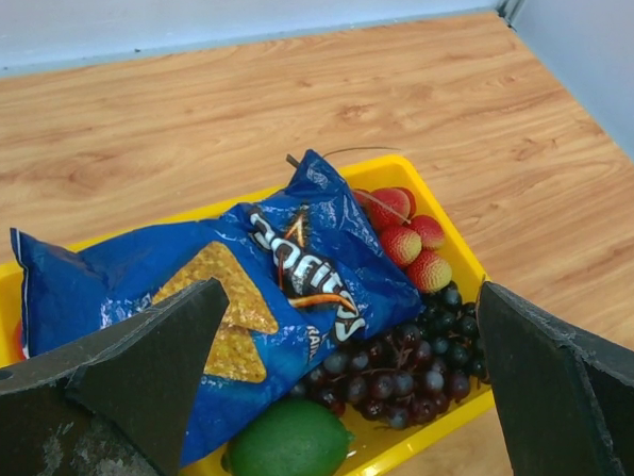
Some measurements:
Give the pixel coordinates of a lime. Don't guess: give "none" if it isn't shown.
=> (x=289, y=446)
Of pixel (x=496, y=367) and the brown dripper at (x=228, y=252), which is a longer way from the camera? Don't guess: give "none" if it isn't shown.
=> none
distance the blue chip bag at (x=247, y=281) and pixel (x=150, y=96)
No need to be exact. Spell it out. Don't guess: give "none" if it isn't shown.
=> Thirty-three centimetres
